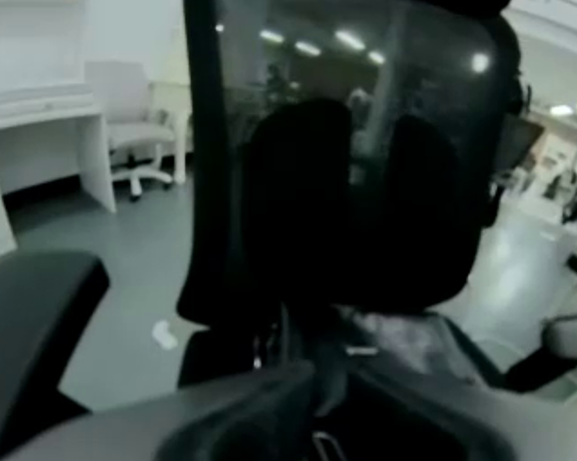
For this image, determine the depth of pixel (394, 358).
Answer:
around 28.3 cm
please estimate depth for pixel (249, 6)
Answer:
around 26.8 cm
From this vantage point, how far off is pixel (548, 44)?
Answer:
around 203.3 cm
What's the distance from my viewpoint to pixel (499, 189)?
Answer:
around 106.7 cm
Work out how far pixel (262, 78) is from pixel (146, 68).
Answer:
around 215.0 cm
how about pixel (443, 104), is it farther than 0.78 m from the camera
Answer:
no
